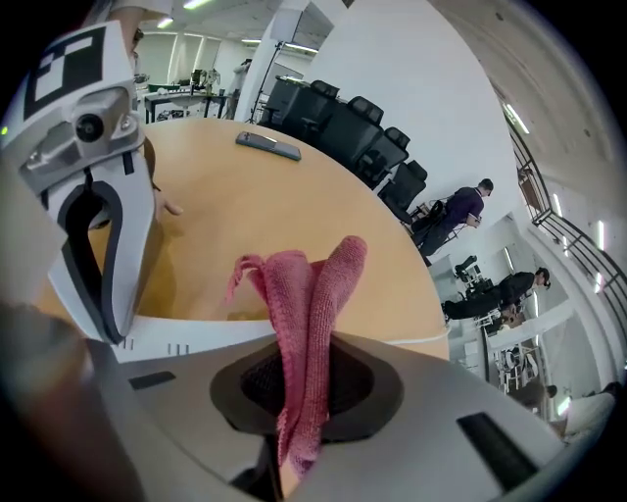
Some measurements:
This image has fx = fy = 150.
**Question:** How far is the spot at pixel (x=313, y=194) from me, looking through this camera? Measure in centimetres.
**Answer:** 31 centimetres.

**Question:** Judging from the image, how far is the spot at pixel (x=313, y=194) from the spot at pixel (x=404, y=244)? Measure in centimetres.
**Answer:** 32 centimetres.

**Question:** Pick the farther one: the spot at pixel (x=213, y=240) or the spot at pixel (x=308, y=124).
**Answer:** The spot at pixel (x=308, y=124).

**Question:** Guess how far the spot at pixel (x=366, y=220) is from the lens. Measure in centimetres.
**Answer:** 37 centimetres.

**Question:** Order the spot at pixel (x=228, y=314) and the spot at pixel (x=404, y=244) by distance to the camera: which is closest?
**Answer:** The spot at pixel (x=228, y=314).

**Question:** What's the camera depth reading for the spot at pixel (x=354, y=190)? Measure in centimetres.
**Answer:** 43 centimetres.

